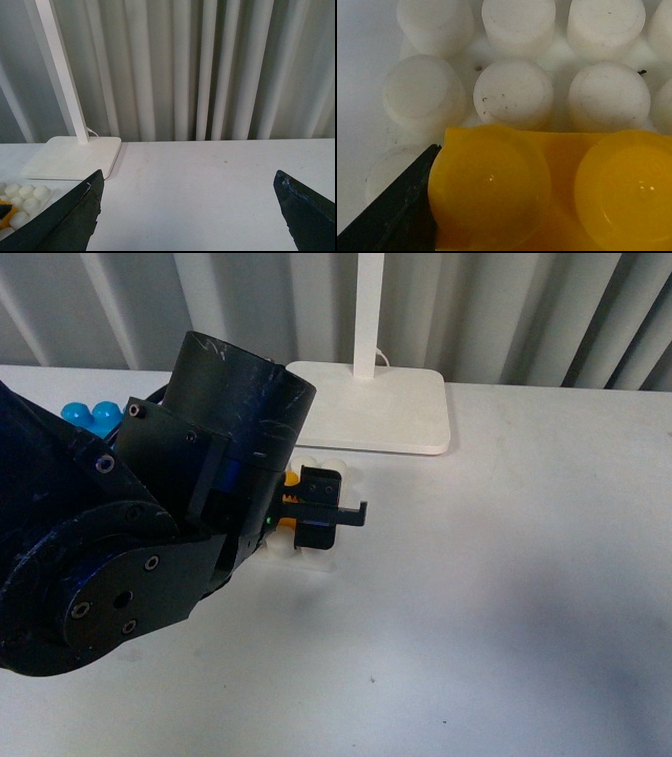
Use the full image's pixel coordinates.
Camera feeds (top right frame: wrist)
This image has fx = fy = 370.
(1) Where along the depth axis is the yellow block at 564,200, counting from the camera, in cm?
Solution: 8.6 centimetres from the camera.
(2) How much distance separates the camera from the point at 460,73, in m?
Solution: 0.133 metres or so.
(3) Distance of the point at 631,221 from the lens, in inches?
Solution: 2.8 inches from the camera.
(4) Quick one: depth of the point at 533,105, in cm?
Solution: The camera is 11.0 centimetres from the point at 533,105.
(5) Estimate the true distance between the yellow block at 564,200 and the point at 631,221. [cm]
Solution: approx 1.8 centimetres
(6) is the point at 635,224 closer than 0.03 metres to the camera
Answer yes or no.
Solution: no
